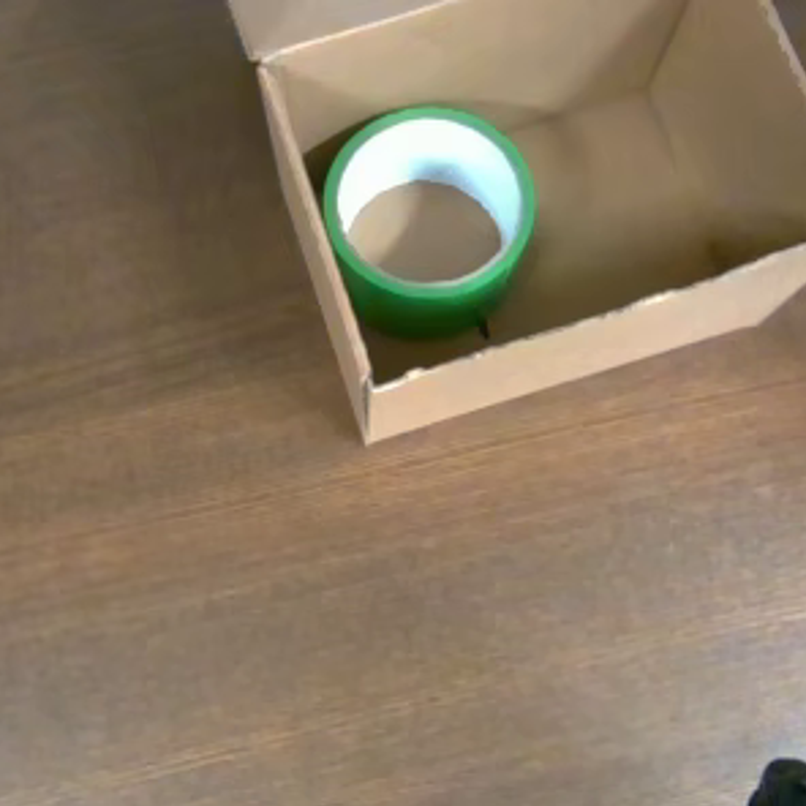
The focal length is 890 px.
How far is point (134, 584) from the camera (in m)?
0.41
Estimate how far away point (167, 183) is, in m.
0.44
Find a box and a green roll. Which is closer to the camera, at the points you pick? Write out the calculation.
Box: at (643, 93), depth ≈ 43.8 cm
Green roll: at (434, 145), depth ≈ 39.3 cm
Depths: 39.3 < 43.8
Closer: green roll
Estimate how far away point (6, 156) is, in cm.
45.3
